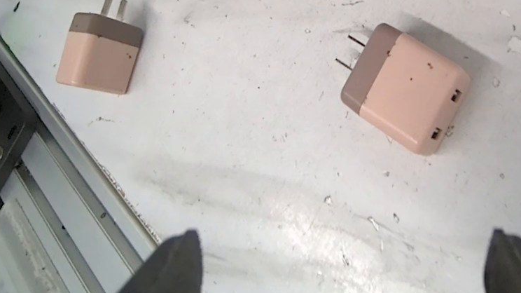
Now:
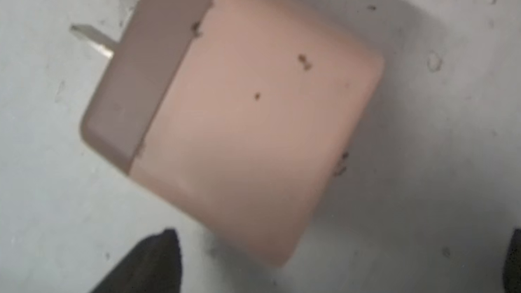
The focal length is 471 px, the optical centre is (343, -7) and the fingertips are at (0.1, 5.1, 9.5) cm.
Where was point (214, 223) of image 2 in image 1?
[392, 132]
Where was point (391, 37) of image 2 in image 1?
[474, 70]
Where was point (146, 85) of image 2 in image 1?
[367, 75]
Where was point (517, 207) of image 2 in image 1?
out of view
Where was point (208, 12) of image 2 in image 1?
[393, 47]
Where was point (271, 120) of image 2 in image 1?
[416, 88]
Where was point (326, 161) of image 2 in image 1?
[440, 105]
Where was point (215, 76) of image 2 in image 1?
[395, 71]
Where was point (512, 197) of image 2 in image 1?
out of view
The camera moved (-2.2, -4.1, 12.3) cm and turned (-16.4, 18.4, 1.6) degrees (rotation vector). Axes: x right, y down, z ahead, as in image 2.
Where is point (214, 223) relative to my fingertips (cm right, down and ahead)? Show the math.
Match in image 1: (392, 132)
Lens distortion: small
Corrected for the turn = (392, 132) rotated by (16.4, -18.4, -1.6) degrees = (241, -6)
Parallax in y = -6 - 223 = -229 px
Pixels from centre = -6 - (-7) = 1 px
Depth = (focal length · move down - pixels from centre · move ahead) / parallax = (471 · (-4.1) - 1 · 12.3) / (-229) = (-1931.1 - 12.3) / (-229) = -1943.4 / (-229) = 8.5 cm
Right of the camera ≈ -2.3 cm
Down from the camera ≈ 3.8 cm
From the fingertips = (right, down, depth) - fingertips = (-2.3, 3.8, 8.5) - (0.1, 5.1, 9.5) = (-2.4, -1.3, -1.0) cm
If I closed now, would that point be between the fingertips? maybe
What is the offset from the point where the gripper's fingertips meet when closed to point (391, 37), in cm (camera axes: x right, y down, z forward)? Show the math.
Match in image 1: (474, 70)
Lens distortion: small
Corrected for the turn = (474, 70) rotated by (16.4, -18.4, -1.6) degrees = (318, -69)
Parallax in y = -69 - 37 = -106 px
Pixels from centre = -69 - (-7) = -62 px
Depth = (focal length · move down - pixels from centre · move ahead) / parallax = (471 · (-4.1) - (-62) · 12.3) / (-106) = (-1931.1 - (-762.6)) / (-106) = -1168.5 / (-106) = 11.0 cm
Right of the camera = (x - centre x) · depth / focal length = (391 - 343) · 11.0 / 471 = 1.1 cm
Down from the camera = (y - centre y) · depth / focal length = (37 - (-7)) · 11.0 / 471 = 1.0 cm
From the fingertips = (right, down, depth) - fingertips = (1.1, 1.0, 11.0) - (0.1, 5.1, 9.5) = (1.0, -4.1, 1.5) cm
If I closed now, would that point be between the fingertips? no
